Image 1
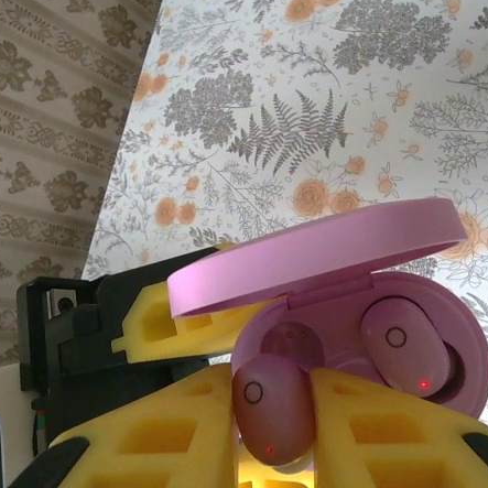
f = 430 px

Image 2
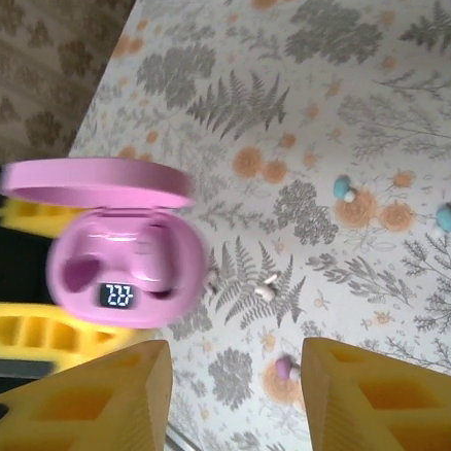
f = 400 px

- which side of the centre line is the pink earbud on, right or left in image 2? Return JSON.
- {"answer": "left"}
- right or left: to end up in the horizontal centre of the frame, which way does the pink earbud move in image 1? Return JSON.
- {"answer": "left"}
